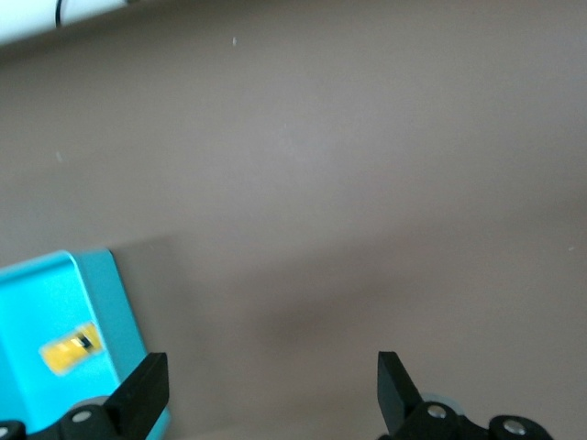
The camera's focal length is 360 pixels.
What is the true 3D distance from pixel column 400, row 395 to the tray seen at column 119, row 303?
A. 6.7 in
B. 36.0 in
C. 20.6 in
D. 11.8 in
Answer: C.
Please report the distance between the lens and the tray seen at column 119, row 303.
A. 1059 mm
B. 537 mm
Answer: B.
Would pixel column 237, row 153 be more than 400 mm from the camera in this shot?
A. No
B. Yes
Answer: B.
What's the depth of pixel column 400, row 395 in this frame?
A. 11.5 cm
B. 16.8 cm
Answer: A.
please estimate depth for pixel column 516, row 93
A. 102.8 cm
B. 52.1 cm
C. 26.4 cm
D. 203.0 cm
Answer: B.
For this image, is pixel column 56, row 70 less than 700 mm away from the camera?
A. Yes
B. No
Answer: A.
